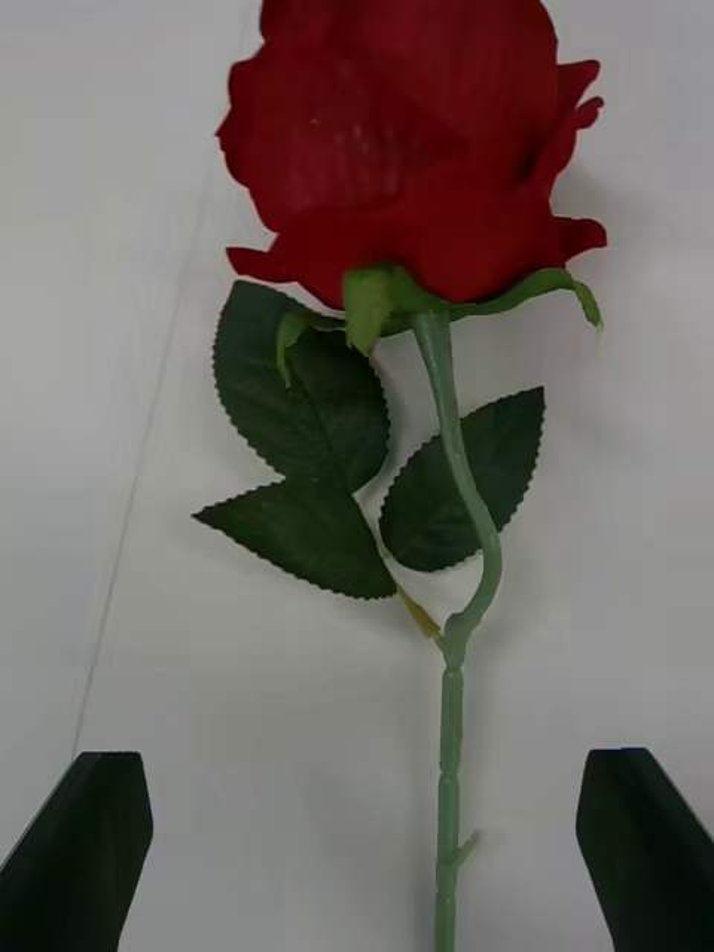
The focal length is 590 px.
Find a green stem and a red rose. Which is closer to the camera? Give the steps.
Green stem: at (435, 335), depth ≈ 13.2 cm
Red rose: at (454, 146), depth ≈ 9.8 cm
Comparison: 9.8 < 13.2
Closer: red rose
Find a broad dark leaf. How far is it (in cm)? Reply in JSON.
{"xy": [423, 516], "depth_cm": 15.7}
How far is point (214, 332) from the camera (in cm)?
18.2
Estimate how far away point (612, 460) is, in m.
0.151
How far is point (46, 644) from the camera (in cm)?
20.1
